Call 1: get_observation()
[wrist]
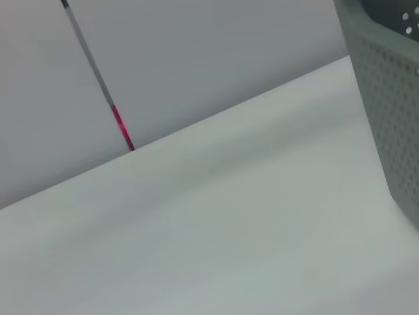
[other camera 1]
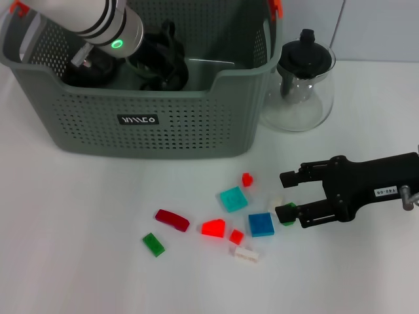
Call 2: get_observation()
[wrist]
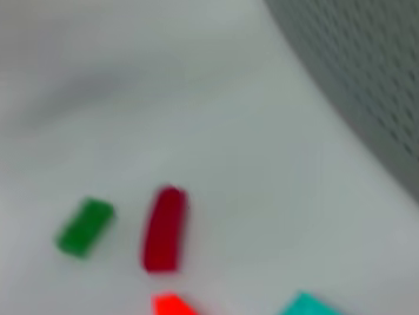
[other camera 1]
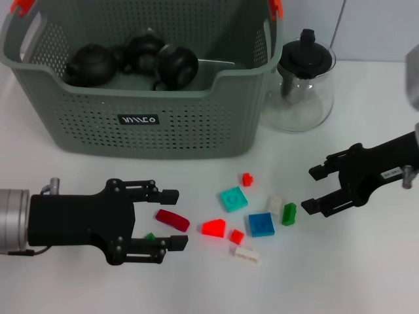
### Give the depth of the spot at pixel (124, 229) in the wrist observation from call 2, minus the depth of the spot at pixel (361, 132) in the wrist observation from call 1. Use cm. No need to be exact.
-28 cm

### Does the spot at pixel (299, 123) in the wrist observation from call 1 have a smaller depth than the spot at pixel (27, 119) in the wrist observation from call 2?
no

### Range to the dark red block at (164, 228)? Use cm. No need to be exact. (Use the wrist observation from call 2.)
34 cm

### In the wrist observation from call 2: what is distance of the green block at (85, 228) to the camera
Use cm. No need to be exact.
36 cm

